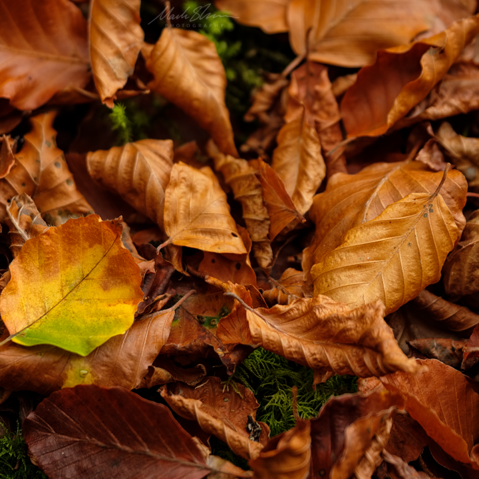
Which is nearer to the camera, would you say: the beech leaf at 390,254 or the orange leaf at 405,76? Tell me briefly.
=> Looks like the beech leaf.
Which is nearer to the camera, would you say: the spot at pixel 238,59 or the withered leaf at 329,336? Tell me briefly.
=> Looks like the withered leaf at 329,336.
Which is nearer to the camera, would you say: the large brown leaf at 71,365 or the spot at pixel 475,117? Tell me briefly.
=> Looks like the large brown leaf at 71,365.
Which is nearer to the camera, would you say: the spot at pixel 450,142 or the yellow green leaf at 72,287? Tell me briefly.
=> Looks like the yellow green leaf at 72,287.
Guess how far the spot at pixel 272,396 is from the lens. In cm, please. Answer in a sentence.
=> It's 23.6 cm away.
